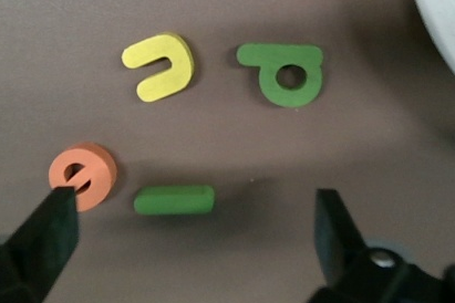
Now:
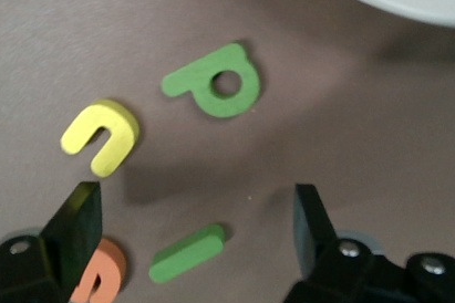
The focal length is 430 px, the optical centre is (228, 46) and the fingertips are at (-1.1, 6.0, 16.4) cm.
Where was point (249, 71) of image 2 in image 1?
[317, 76]
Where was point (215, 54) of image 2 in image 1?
[297, 48]
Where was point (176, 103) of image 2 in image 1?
[239, 70]
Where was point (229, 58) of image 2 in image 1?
[307, 57]
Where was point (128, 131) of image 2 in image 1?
[188, 73]
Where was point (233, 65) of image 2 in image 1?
[306, 65]
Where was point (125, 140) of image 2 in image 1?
[180, 80]
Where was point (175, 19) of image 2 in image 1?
[276, 0]
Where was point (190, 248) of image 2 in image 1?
[180, 197]
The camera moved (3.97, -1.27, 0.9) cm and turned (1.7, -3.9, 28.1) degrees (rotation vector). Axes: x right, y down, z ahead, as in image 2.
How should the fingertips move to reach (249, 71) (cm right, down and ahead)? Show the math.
Match in image 1: (317, 76)
Lens distortion: small
Without the rotation = (317, 76) rotated by (-1.7, 3.9, -28.1) degrees = (354, 36)
Shift in x = 354 - 249 = 105 px
Pixels from centre = 354 - 228 = 126 px
Depth = (focal length · move right - pixels from centre · move ahead) / shift = (430 · 3.97 - 126 · 0.9) / 105 = (1707.1 - 113.4) / 105 = 1593.7 / 105 = 15.2 cm
Right of the camera = (x - centre x) · depth / focal length = (249 - 228) · 15.2 / 430 = 0.7 cm
Down from the camera = (y - centre y) · depth / focal length = (71 - 46) · 15.2 / 430 = 0.9 cm
From the fingertips = (right, down, depth) - fingertips = (0.7, 0.9, 15.2) - (-1.1, 6.0, 16.4) = (1.8, -5.1, -1.2) cm
If I closed now, would that point be between the fingertips? no
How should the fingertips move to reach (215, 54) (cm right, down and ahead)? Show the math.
Match in image 1: (297, 48)
Lens distortion: small
Without the rotation = (297, 48) rotated by (-1.7, 3.9, -28.1) degrees = (322, 20)
Shift in x = 322 - 215 = 107 px
Pixels from centre = 322 - 228 = 94 px
Depth = (focal length · move right - pixels from centre · move ahead) / shift = (430 · 3.97 - 94 · 0.9) / 107 = (1707.1 - 84.6) / 107 = 1622.5 / 107 = 15.2 cm
Right of the camera = (x - centre x) · depth / focal length = (215 - 228) · 15.2 / 430 = -0.5 cm
Down from the camera = (y - centre y) · depth / focal length = (54 - 46) · 15.2 / 430 = 0.3 cm
From the fingertips = (right, down, depth) - fingertips = (-0.5, 0.3, 15.2) - (-1.1, 6.0, 16.4) = (0.6, -5.7, -1.2) cm
If I closed now, would that point be between the fingertips? no
